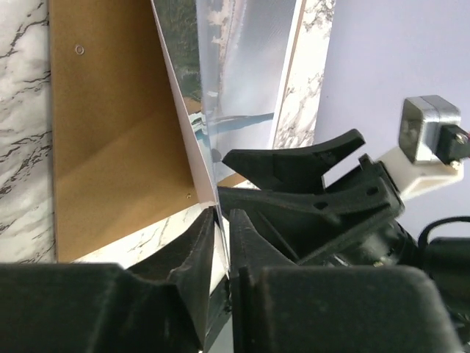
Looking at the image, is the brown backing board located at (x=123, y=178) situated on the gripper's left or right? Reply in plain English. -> Confirmed: left.
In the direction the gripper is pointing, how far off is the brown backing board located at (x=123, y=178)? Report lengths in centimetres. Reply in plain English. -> Still 3.9 centimeters.
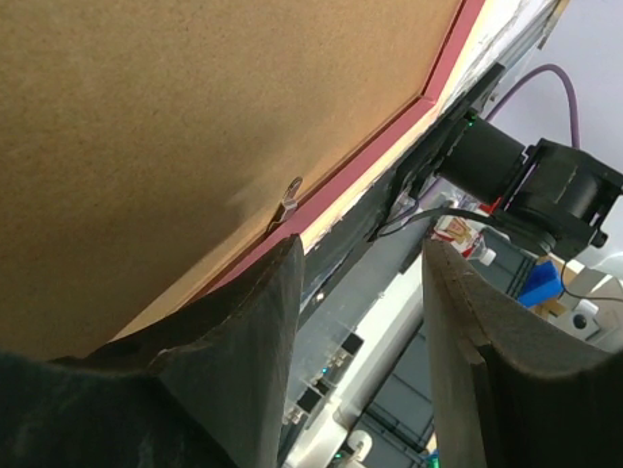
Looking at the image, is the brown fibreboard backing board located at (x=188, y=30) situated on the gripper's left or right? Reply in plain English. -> Confirmed: left.
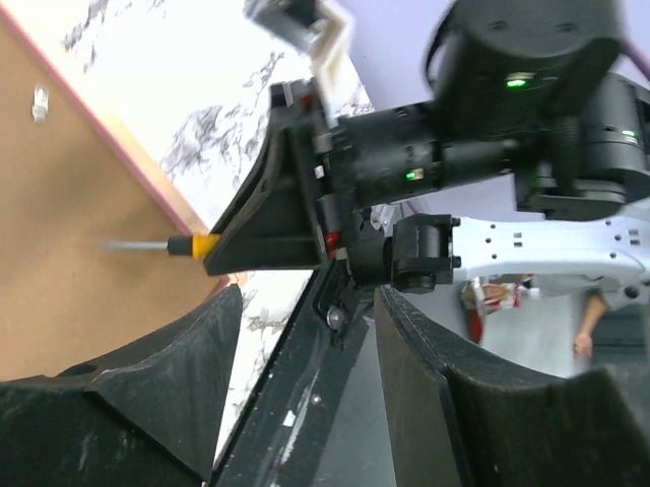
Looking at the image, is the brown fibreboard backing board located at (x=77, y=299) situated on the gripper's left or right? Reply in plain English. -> Confirmed: left.
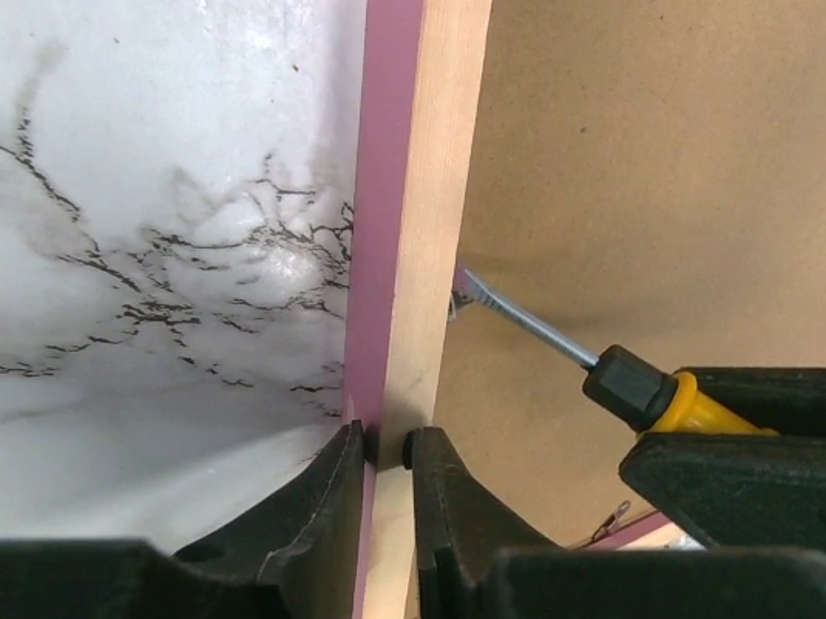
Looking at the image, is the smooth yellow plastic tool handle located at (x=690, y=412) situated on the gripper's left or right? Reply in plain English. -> Confirmed: right.
